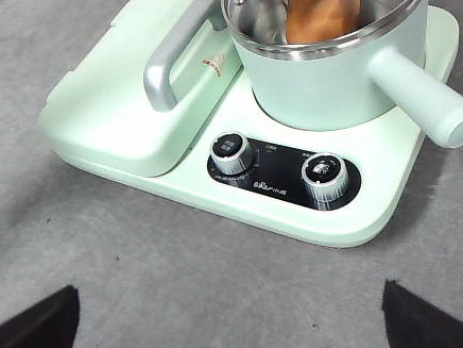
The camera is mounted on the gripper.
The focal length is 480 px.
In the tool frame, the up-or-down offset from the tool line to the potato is 6.6 centimeters up.
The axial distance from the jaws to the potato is 28.4 centimeters.
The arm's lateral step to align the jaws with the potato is 6.9 centimeters right.
